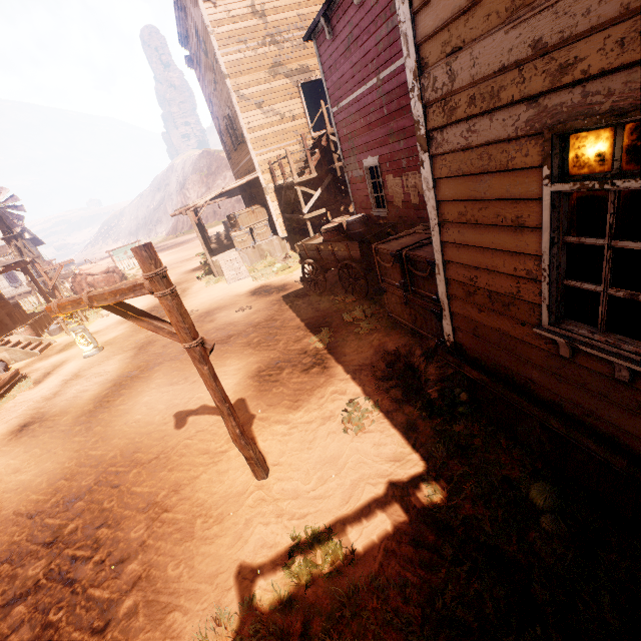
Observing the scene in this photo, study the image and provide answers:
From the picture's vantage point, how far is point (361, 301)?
8.86 m

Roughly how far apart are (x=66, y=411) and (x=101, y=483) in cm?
396

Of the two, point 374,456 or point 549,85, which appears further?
point 374,456

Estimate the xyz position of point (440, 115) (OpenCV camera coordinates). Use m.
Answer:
(1.05, -1.79, 2.80)

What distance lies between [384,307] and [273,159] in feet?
37.6

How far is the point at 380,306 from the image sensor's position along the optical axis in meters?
8.06

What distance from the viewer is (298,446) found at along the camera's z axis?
484 centimetres

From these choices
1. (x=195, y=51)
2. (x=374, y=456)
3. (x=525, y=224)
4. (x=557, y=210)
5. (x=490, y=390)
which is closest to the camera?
(x=557, y=210)

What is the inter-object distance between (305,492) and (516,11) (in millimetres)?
4844

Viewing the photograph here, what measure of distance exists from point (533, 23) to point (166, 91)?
101811mm

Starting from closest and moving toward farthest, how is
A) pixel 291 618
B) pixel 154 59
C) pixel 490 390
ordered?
pixel 291 618
pixel 490 390
pixel 154 59

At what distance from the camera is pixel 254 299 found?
465 inches

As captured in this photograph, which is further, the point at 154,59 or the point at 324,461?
the point at 154,59

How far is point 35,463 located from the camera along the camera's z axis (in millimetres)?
6516

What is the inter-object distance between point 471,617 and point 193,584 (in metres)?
2.81

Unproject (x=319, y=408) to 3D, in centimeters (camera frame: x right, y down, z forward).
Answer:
(-1, 149, 544)

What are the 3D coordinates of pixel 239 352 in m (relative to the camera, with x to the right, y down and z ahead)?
(-2.10, 0.82, 8.33)

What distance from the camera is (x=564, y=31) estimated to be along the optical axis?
177cm

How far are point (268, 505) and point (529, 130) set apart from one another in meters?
4.62

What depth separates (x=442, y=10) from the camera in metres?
2.40

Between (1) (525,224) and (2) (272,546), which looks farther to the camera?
(2) (272,546)

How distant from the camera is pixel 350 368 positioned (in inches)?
246

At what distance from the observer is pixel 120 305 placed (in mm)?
3664
